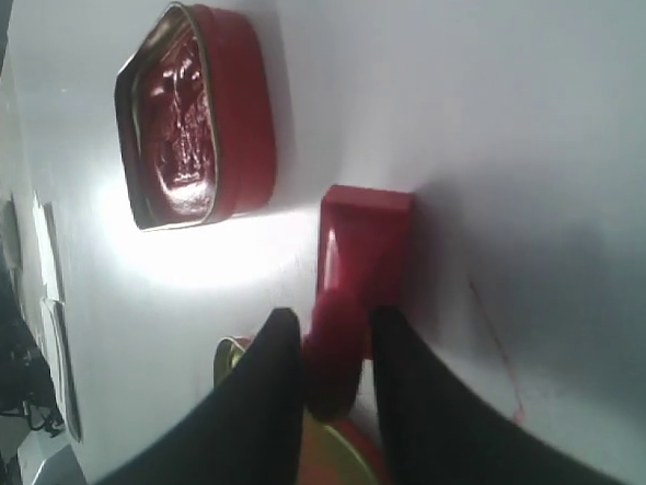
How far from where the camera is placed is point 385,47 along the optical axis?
0.137 m

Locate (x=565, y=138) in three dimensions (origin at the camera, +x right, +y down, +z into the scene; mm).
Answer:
(45, -20, 101)

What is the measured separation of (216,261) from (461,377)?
140 mm

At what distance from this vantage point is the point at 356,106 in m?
0.149

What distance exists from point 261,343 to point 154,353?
0.265 m

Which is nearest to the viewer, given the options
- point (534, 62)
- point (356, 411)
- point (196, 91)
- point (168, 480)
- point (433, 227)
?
point (168, 480)

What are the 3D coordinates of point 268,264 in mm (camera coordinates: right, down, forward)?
(-20, 8, 202)

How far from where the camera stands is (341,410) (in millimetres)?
110

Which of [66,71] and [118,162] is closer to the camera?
[118,162]

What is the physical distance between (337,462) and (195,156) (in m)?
0.117

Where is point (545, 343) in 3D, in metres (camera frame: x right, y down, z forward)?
(0.045, 0.020, 0.111)

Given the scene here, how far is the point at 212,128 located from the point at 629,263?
129mm

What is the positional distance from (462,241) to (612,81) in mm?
46

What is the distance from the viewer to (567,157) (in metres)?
0.102

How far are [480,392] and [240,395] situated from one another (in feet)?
0.217

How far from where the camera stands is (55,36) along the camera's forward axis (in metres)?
0.479

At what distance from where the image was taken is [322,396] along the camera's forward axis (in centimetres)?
10.8

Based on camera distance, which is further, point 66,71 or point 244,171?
point 66,71

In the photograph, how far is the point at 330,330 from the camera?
0.109 meters

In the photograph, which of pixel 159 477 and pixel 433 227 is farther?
pixel 433 227

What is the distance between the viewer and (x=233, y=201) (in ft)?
0.615

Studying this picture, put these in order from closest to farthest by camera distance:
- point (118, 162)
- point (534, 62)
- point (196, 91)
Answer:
point (534, 62) → point (196, 91) → point (118, 162)

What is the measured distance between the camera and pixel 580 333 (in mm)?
105
